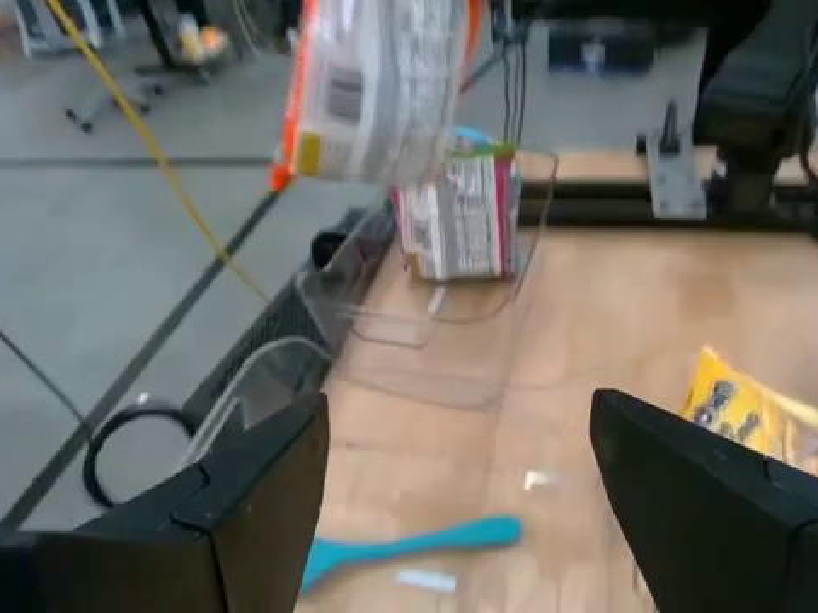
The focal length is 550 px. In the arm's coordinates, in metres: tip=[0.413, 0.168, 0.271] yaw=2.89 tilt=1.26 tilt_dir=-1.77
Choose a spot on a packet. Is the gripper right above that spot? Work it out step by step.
Packet: at (460, 213)
Going straight down, the gripper lands: below the picture
Offset right in the picture ≈ 0.014 m
Offset up in the picture ≈ 0.375 m
Picture right, in the arm's axes = (cos(yaw), sin(yaw)) = (cos(2.89), sin(2.89)) = (-0.969, 0.249)
Picture up, in the arm's axes = (-sin(yaw), cos(yaw)) = (-0.249, -0.969)
Move = offset right · picture right + offset up · picture up = 0.014 · (-0.969, 0.249) + 0.375 · (-0.249, -0.969) = (-0.107, -0.360) m
Goal = tip + move = (0.413, 0.168) + (-0.107, -0.360) = (0.306, -0.192) m
Distance to move = √((-0.107)² + (-0.360)²) = 0.376 m
Lined up (within 0.02 m)? 0.376 ≥ 0.02, so no
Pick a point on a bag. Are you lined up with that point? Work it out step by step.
Bag: at (367, 84)
Going straight down, the gripper lands: below the picture
Offset right in the picture ≈ -0.032 m
Offset up in the picture ≈ 0.241 m
Picture right, in the arm's axes = (cos(yaw), sin(yaw)) = (cos(2.89), sin(2.89)) = (-0.969, 0.249)
Picture up, in the arm's axes = (-sin(yaw), cos(yaw)) = (-0.249, -0.969)
Move = offset right · picture right + offset up · picture up = -0.032 · (-0.969, 0.249) + 0.241 · (-0.249, -0.969) = (-0.029, -0.241) m
Goal = tip + move = (0.413, 0.168) + (-0.029, -0.241) = (0.384, -0.073) m
Distance to move = √((-0.029)² + (-0.241)²) = 0.243 m
Lined up (within 0.02 m)? 0.243 ≥ 0.02, so no
